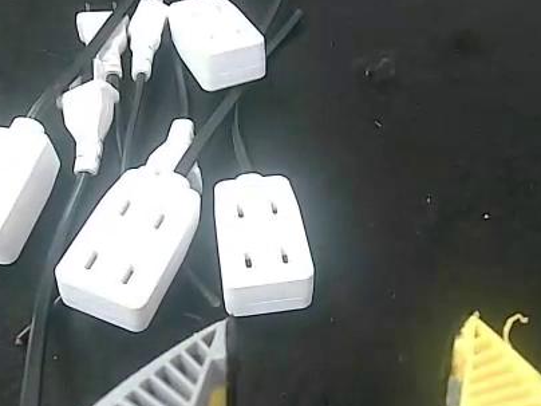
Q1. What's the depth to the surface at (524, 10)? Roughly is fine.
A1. 32 cm.

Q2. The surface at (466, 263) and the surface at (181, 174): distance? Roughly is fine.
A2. 11 cm.

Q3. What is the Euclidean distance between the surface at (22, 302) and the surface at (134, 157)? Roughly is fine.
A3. 7 cm.

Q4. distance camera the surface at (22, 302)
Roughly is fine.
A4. 21 cm.

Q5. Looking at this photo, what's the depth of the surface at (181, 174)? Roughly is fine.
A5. 22 cm.

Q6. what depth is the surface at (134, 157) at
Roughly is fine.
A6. 25 cm.

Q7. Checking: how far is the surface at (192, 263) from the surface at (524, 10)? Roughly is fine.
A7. 23 cm.

